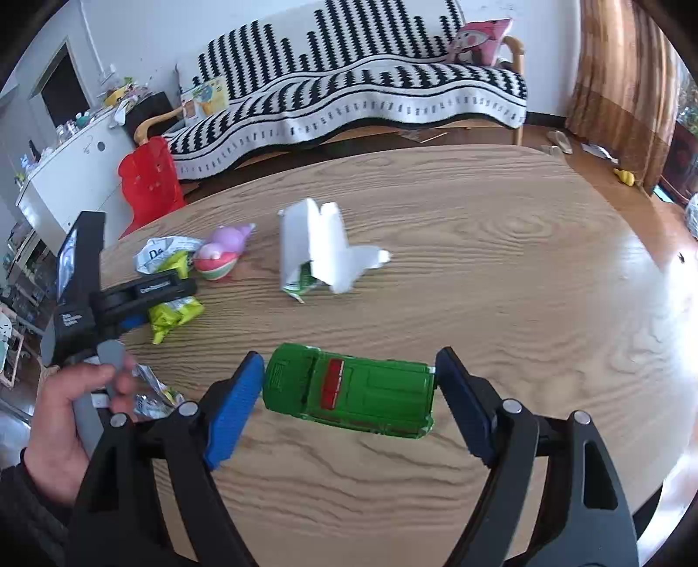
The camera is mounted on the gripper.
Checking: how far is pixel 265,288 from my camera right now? I'd estimate 26.1 centimeters.
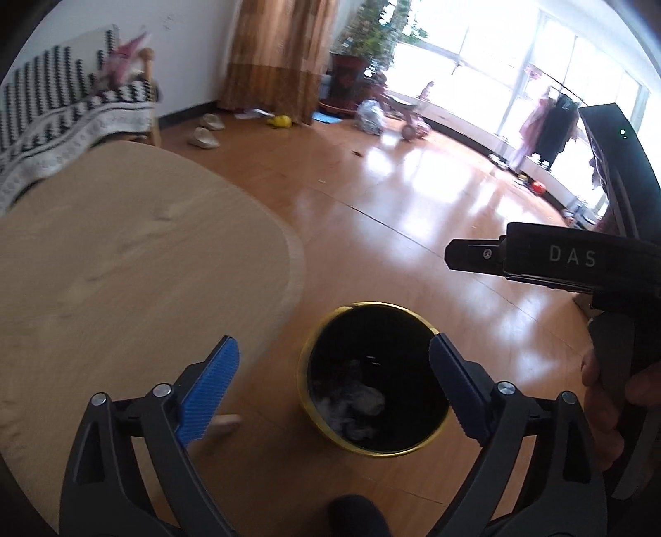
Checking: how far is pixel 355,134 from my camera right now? I'd estimate 172.5 centimeters.
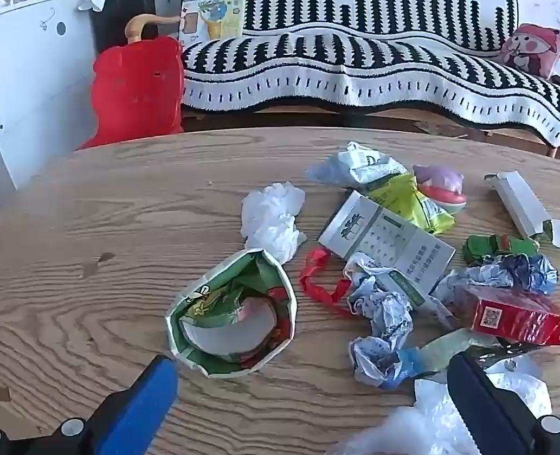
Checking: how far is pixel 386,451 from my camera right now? I'd estimate 15.4 centimeters.
